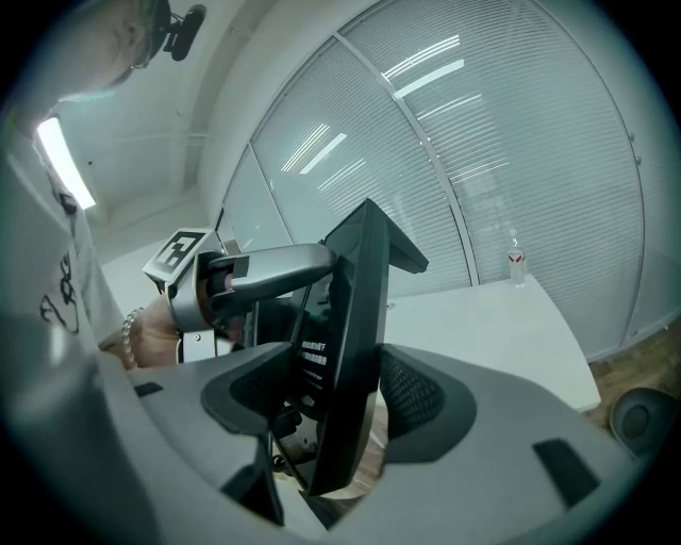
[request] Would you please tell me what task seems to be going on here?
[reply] Someone seems to be using grippers to hold and handle a black, angular object.
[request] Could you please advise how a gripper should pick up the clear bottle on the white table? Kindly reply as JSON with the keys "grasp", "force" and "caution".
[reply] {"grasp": "close the jaws around the sides of the body", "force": "gentle but firm", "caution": "keep it upright and avoid knocking it off the table edge"}
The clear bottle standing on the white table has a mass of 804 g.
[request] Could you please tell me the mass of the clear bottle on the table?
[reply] 804 g
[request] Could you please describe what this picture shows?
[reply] A fisheye view of a room with a person at the left, grey gripper jaws around a black angular object with pale writing on it, and a white table with a clear bottle in front of a glass partition with blinds.
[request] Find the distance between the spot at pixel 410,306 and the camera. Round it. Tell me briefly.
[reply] It's about 79 cm away.
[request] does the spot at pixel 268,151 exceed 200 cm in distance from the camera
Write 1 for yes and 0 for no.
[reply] 0
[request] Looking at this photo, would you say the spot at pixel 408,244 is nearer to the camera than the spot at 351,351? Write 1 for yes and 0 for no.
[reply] 0
